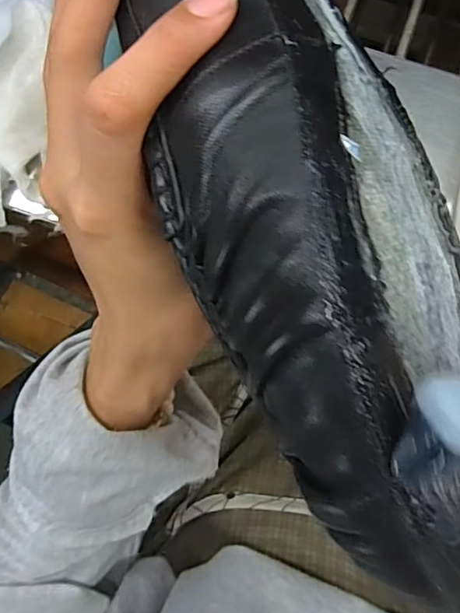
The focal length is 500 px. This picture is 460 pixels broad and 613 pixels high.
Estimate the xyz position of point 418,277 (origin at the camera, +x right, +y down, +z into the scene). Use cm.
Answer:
(5.1, -0.9, 13.2)

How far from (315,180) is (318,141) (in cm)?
1.2

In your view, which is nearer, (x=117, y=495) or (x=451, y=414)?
(x=451, y=414)

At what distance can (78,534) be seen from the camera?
28.4cm

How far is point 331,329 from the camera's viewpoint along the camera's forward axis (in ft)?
0.34

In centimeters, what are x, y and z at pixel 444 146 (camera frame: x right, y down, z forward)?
(18.2, -13.6, 38.9)

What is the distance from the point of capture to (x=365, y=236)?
11.4 cm

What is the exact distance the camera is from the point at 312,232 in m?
0.11

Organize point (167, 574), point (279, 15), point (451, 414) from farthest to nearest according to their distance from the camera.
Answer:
point (167, 574), point (279, 15), point (451, 414)

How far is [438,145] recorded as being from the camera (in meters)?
0.39

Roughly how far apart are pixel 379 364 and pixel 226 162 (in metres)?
0.06

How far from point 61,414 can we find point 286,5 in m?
0.19

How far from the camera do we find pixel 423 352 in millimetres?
125

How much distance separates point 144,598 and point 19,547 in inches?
3.09

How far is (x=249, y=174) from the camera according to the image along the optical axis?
11.6cm

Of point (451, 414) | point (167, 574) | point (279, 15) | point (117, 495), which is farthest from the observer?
point (167, 574)

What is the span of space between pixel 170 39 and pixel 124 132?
0.093ft

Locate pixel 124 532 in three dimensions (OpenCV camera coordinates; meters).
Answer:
(-0.049, 0.107, 0.296)

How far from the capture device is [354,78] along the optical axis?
0.465 ft

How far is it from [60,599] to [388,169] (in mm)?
253

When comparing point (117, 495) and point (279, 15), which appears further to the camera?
point (117, 495)

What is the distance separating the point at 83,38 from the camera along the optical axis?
0.15 meters

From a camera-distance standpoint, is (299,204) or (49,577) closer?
(299,204)
